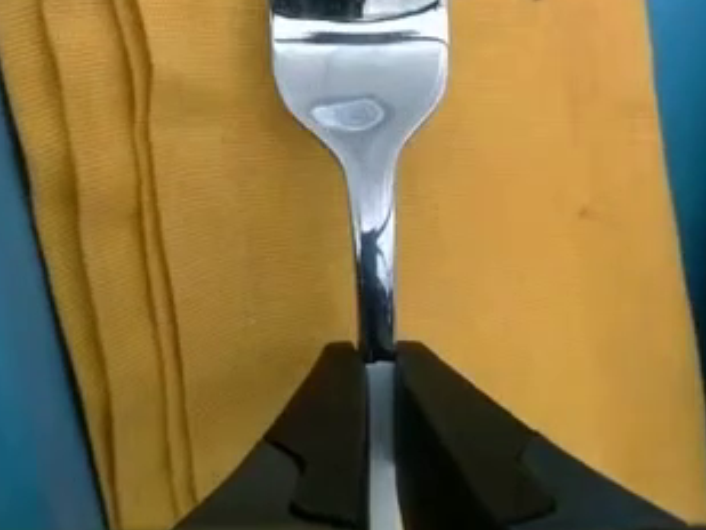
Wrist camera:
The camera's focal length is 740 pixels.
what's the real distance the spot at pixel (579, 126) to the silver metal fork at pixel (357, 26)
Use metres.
About 0.062 metres

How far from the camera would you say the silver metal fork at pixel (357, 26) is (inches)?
About 3.6 inches

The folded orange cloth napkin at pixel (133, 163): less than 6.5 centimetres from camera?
No

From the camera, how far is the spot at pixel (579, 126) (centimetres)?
About 13.8 centimetres

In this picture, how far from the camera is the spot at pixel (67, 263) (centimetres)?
About 9.0 centimetres

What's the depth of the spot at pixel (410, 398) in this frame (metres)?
About 0.087 metres

